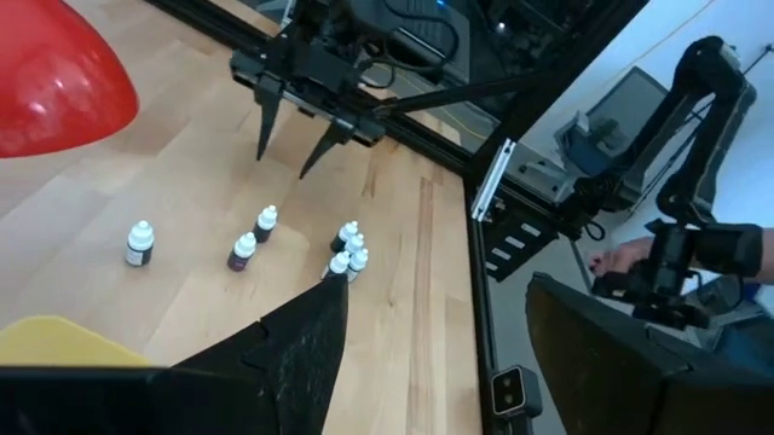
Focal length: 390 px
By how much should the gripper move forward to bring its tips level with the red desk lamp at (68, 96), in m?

0.102 metres in the pointing direction.

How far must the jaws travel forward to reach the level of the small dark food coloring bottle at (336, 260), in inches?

It's 10.7 inches.

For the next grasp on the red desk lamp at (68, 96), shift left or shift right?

Easy: left.

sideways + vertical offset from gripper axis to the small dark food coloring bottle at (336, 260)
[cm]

Shift 6.7 centimetres left and 12.2 centimetres down.

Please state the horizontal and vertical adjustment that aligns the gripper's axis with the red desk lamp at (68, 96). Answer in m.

Shift 0.168 metres left and 0.049 metres up.

